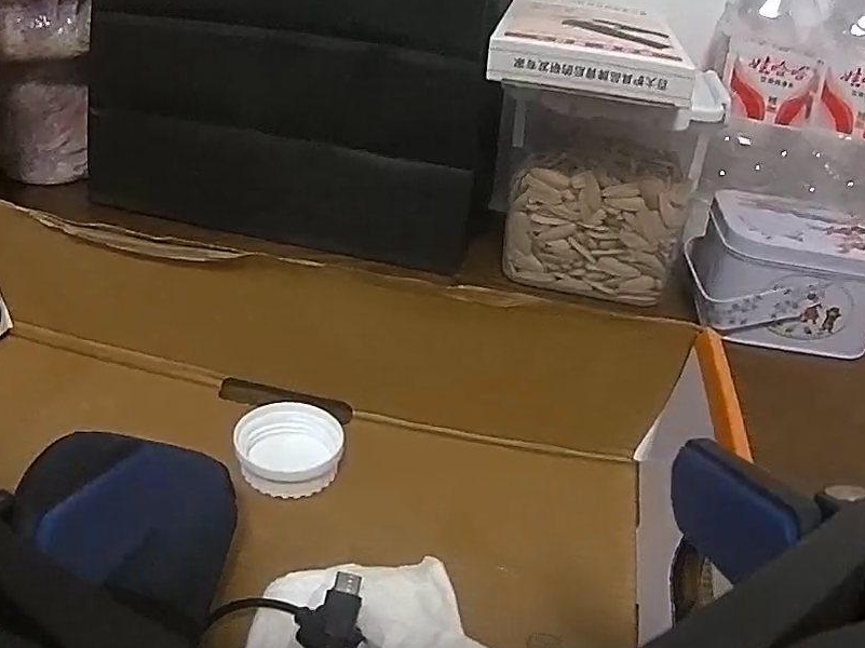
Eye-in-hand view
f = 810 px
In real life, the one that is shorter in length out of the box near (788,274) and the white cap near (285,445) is the white cap.
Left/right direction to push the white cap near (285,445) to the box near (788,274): right.
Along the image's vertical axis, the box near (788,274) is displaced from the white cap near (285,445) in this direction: up.
